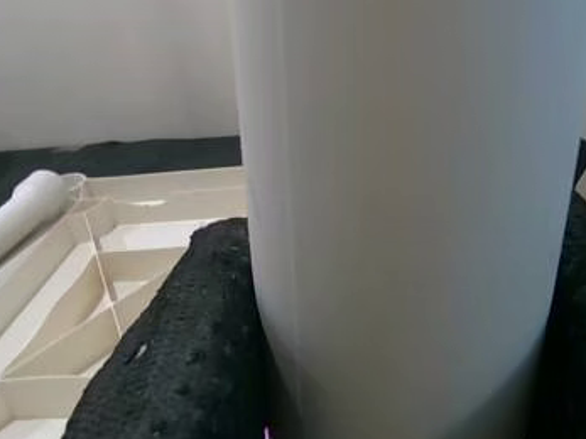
Compute the depth of the surface at (x=372, y=428) in camera coordinates. 7.0 cm.
Compute the depth of the surface at (x=168, y=130) in camera coordinates. 92.1 cm.
Compute the depth of the surface at (x=286, y=144) in camera coordinates. 6.0 cm.
Compute the depth of the surface at (x=48, y=7) in camera coordinates. 87.1 cm.
